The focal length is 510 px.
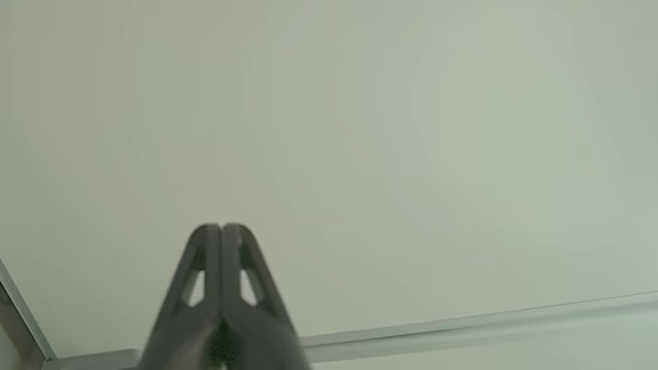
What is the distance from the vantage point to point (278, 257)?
774 mm

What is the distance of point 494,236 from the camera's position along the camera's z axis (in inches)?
32.29

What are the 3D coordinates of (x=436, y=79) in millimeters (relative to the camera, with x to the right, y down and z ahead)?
(130, -131, 671)

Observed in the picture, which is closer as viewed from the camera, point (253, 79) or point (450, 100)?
point (253, 79)

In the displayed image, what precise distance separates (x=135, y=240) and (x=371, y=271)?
0.373m

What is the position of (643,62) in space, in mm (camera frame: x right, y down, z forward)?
(382, -151, 700)

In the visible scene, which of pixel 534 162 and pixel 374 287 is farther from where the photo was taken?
pixel 374 287

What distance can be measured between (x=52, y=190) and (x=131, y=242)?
140 millimetres

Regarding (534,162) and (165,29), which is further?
(534,162)

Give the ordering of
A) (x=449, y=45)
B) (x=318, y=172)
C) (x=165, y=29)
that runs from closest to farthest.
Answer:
(x=165, y=29) → (x=449, y=45) → (x=318, y=172)

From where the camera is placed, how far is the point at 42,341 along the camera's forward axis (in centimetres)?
81.2

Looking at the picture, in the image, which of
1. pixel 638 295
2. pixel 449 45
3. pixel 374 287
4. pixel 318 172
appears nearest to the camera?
pixel 449 45

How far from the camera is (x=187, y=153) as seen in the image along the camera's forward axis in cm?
66.5

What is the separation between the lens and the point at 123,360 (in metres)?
0.852

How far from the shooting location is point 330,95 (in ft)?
2.157

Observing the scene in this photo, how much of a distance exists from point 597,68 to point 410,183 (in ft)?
0.867

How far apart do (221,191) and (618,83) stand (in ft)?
1.739

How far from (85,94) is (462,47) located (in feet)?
1.537

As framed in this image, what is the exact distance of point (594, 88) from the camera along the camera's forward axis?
27.94 inches

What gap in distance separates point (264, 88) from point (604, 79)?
0.428 metres

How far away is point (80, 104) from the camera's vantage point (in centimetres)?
60.5

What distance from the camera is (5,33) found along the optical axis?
544mm

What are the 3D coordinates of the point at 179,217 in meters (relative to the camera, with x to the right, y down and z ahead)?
(-0.217, 0.048, 0.716)
